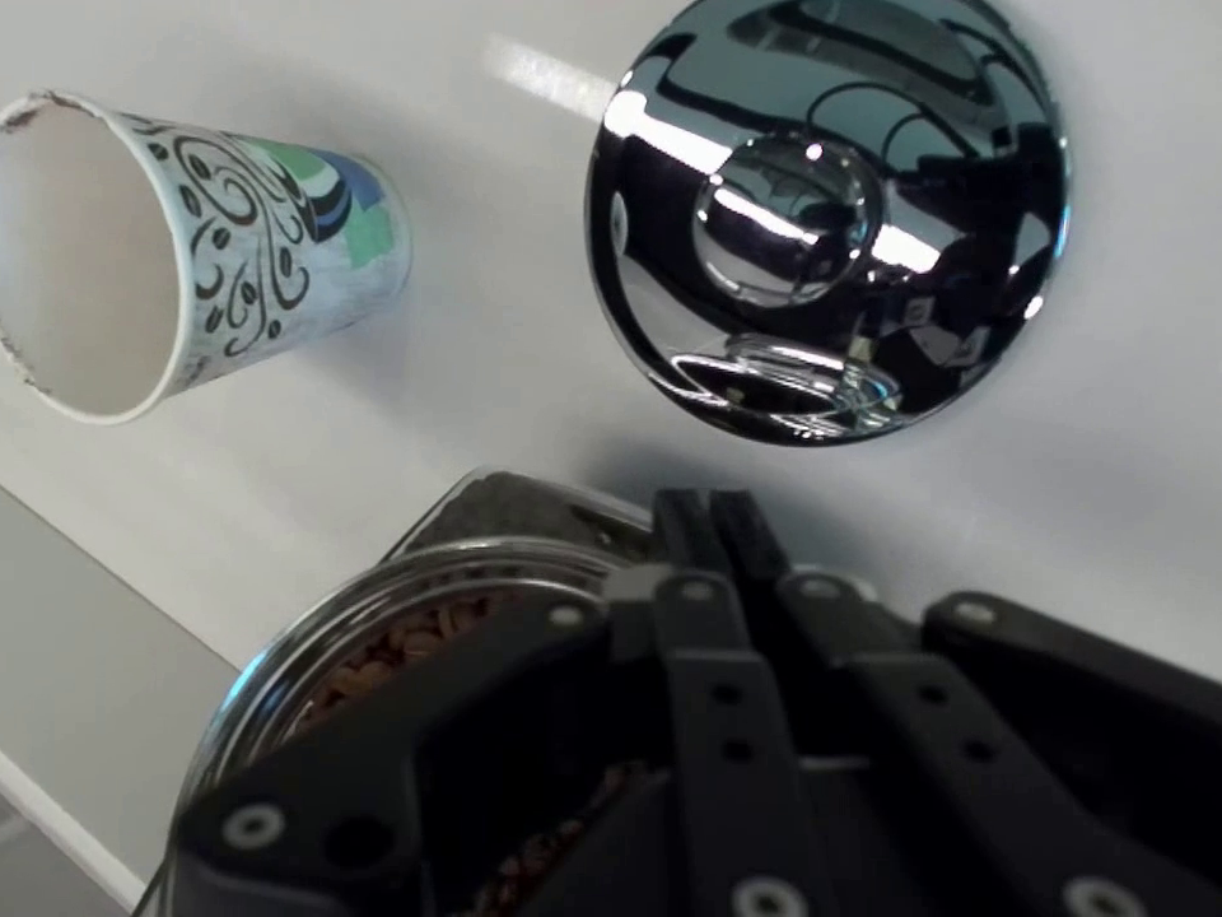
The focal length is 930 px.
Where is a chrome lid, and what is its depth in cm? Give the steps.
Location: (825, 186)
Edges: (587, 222), (1067, 222)
Span in the image = 1067 − 587 = 480 px
Actual span ≈ 12.8 cm
Depth = focal length × actual span ÷ span in the image = 930 × 12.8 ÷ 480 = 24.8 cm
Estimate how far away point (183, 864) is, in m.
0.079
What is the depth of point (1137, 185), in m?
0.229
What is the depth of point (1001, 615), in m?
0.119
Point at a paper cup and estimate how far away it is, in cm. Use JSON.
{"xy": [186, 246], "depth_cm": 23.2}
